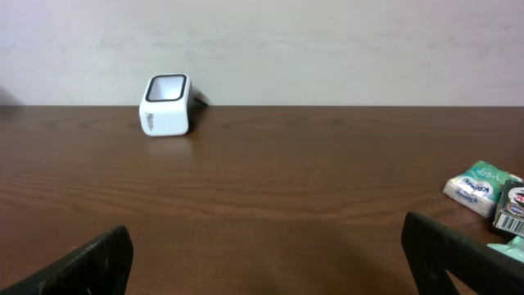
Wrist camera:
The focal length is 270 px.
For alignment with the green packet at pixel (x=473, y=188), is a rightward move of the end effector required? yes
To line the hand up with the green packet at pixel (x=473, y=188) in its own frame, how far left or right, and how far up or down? 255 millimeters right; 106 millimeters down
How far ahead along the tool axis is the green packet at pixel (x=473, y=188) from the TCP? about 195 millimeters
